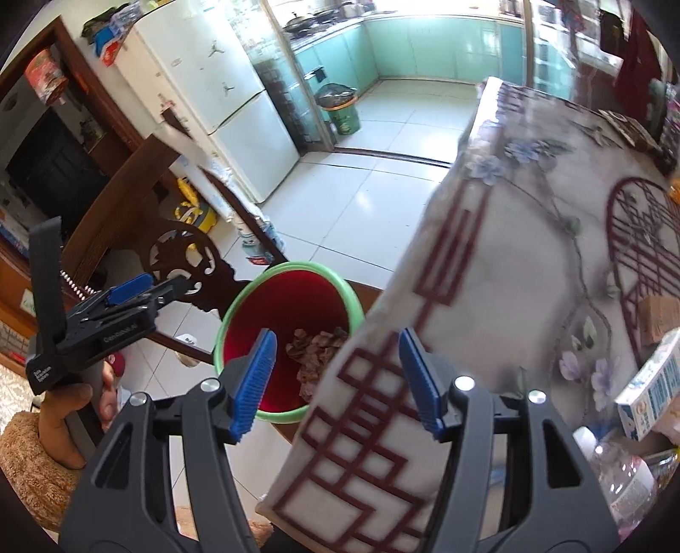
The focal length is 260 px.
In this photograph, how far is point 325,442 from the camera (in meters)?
0.200

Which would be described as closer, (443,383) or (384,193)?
(443,383)

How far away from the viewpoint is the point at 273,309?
47.3 cm

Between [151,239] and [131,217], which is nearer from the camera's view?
[131,217]

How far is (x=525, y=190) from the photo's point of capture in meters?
0.266

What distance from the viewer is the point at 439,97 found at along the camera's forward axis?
177.7cm

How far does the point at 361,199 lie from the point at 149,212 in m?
1.127

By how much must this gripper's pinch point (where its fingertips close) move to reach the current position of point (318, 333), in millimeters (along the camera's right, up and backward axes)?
(-42, -103, -406)

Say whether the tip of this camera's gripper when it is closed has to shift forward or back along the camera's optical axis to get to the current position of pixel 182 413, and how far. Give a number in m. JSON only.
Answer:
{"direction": "back", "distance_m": 0.071}

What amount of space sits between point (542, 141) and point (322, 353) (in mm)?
569

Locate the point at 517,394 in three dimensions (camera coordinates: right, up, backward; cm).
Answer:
(15.7, -11.1, -16.9)

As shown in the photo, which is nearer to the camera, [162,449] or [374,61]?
[162,449]

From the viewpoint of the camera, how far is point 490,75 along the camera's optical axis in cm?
157.8

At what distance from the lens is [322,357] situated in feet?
1.622

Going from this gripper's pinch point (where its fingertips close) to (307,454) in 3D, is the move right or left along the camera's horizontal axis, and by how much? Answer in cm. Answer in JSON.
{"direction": "left", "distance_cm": 3.0}

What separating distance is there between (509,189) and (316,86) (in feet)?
6.319

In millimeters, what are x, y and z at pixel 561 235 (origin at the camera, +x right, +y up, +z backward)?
(261, 37, -222)

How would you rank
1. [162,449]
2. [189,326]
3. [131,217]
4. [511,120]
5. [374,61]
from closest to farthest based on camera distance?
[162,449] → [511,120] → [131,217] → [189,326] → [374,61]

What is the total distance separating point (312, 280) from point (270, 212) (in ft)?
4.216

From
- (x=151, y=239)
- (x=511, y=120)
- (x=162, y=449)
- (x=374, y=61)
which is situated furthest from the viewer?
(x=374, y=61)

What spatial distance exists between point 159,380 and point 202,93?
161.8 centimetres

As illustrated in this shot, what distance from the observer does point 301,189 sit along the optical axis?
5.248ft

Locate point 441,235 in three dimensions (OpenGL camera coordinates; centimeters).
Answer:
(11.5, 3.5, -27.5)

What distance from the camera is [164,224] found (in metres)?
0.442

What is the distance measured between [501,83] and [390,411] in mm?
690

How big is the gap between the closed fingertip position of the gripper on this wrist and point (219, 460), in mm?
89

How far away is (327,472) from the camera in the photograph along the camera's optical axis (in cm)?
18.2
